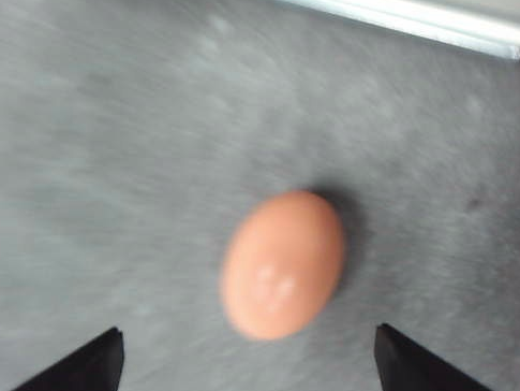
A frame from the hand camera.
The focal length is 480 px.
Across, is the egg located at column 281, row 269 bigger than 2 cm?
Yes.
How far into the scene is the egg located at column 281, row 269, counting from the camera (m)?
The camera is 0.173 m from the egg located at column 281, row 269.
